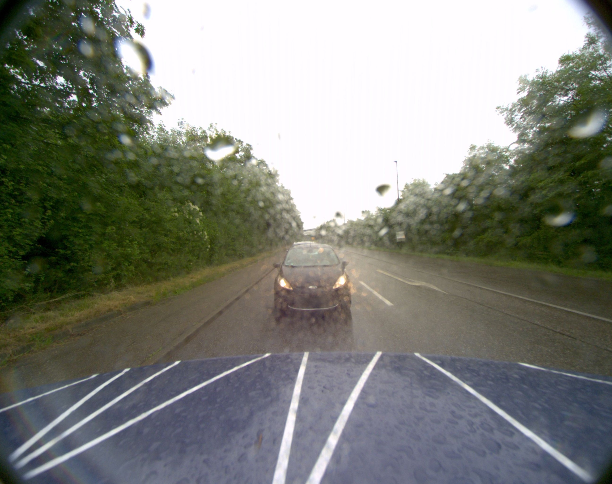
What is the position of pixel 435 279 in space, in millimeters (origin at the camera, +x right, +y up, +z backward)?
(4995, -1373, -8368)

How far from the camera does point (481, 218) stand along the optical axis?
15.8 m

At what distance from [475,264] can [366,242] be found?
99.6ft

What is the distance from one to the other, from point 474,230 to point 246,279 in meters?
14.7

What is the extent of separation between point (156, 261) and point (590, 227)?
53.5 ft

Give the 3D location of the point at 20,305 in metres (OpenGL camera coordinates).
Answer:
(-5.66, -1.21, -4.24)

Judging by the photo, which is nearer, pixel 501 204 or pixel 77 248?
pixel 77 248

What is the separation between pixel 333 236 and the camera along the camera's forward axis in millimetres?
77340

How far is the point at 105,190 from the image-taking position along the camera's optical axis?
763 cm

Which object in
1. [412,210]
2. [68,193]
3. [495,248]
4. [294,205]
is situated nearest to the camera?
[68,193]

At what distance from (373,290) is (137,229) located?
8.87 m

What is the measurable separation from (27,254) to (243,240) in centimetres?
1331

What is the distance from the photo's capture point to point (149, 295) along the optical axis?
652 cm

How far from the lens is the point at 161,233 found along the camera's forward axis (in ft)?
26.3

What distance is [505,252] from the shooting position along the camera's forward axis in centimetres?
1160

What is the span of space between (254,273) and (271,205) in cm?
1933

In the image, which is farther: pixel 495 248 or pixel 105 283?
pixel 495 248

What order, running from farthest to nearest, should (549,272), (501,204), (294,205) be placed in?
(294,205), (501,204), (549,272)

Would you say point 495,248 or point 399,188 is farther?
point 399,188

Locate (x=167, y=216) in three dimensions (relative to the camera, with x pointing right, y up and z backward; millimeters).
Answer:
(-5458, 1108, -8411)

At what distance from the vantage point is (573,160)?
9159mm

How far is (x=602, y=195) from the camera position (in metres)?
8.00

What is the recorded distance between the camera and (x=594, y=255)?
29.3 ft
